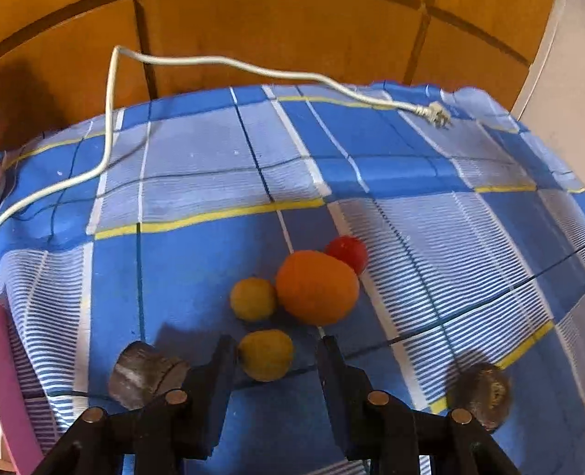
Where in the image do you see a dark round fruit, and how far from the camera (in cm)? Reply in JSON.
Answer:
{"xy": [483, 392], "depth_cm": 10.9}

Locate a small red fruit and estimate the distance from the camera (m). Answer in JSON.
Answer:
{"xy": [346, 252], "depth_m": 0.158}

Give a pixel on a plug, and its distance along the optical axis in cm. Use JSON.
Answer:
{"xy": [437, 113], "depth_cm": 31.6}

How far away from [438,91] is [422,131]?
20.6 cm

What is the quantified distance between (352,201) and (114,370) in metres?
0.186

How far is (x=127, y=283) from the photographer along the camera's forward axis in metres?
0.145

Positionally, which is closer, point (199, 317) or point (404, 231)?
point (199, 317)

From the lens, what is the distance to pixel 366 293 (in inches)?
6.47

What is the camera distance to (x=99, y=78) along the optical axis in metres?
0.248

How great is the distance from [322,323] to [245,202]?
102 mm

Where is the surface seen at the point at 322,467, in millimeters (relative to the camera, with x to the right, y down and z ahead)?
(16, 106, 99)

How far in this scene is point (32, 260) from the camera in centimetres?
13.0

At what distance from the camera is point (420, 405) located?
12.3 cm

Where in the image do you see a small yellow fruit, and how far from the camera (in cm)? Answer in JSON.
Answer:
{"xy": [266, 358], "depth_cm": 11.4}

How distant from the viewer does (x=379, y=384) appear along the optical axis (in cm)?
13.0

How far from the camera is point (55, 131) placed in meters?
0.255

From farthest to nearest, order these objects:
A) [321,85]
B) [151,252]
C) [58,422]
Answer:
[321,85], [151,252], [58,422]

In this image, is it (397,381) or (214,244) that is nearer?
(397,381)

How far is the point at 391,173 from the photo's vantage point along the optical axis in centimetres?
23.9

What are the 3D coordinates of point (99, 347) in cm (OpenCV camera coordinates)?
(-10.4, 5.7, 11.8)

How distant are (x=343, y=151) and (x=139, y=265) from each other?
192mm
